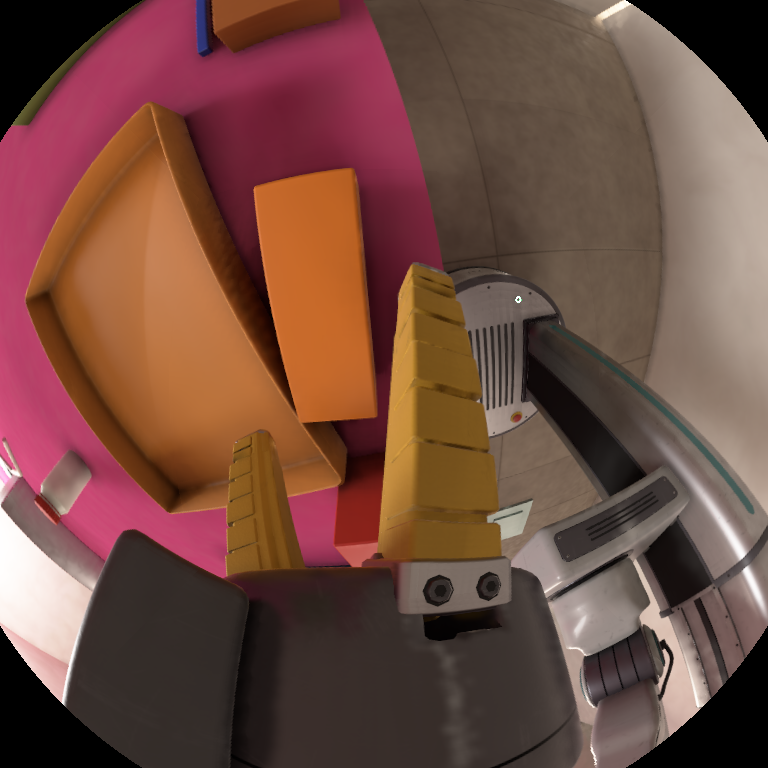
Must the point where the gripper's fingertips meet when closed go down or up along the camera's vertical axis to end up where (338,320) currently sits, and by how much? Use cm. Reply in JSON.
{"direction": "up", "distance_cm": 4.9}

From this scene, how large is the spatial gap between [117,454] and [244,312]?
0.261m

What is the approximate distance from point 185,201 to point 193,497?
0.307 m

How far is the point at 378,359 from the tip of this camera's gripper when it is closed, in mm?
66

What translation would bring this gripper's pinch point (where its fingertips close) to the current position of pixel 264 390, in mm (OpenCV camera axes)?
(-89, -12, 62)

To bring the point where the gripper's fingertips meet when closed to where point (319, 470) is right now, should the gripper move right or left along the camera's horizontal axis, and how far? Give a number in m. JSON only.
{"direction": "left", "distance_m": 0.051}

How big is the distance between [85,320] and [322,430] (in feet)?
0.910

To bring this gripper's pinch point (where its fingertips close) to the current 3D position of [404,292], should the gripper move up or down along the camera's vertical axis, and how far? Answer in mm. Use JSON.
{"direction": "up", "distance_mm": 48}

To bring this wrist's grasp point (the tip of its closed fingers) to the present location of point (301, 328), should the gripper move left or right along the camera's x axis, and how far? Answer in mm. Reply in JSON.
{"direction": "left", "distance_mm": 37}

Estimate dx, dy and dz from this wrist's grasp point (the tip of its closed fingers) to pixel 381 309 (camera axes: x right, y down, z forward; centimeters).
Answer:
(0.4, -6.7, 3.8)

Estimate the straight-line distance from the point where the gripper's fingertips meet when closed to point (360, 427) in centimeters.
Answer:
9.1

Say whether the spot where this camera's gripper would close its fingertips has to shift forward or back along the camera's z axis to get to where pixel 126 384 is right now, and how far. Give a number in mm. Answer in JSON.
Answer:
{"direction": "forward", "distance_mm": 50}

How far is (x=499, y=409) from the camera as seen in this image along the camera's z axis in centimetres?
84.7

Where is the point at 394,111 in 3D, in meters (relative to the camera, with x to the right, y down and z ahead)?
(0.007, -0.169, 0.109)

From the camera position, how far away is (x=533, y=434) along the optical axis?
4.130 ft

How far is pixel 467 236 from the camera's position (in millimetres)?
793

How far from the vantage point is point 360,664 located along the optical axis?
21 millimetres

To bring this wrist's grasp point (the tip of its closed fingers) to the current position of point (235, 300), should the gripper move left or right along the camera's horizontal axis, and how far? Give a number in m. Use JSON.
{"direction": "left", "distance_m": 0.079}

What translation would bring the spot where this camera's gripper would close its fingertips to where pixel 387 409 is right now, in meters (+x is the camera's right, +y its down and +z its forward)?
(0.008, 0.004, 0.079)

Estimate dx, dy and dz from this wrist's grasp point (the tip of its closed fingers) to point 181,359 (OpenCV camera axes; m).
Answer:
(-0.162, -0.037, 0.043)
